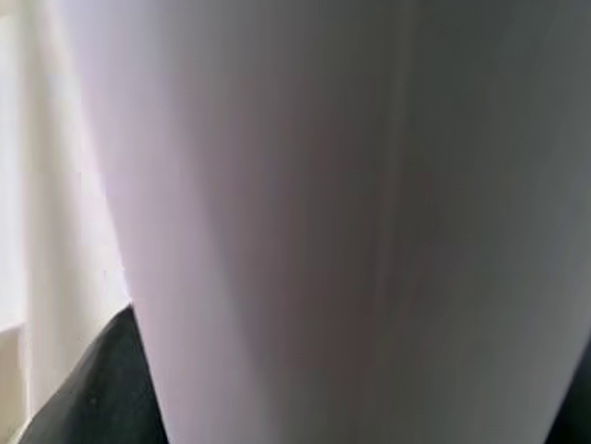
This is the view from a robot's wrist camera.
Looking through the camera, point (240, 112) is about 4.8 centimetres away.
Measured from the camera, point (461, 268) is 5.3 centimetres away.
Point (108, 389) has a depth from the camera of 6.2 centimetres.
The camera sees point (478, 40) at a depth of 4.4 centimetres.
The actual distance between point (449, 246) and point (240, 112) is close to 2.0 centimetres.
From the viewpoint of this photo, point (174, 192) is 5.4 centimetres away.
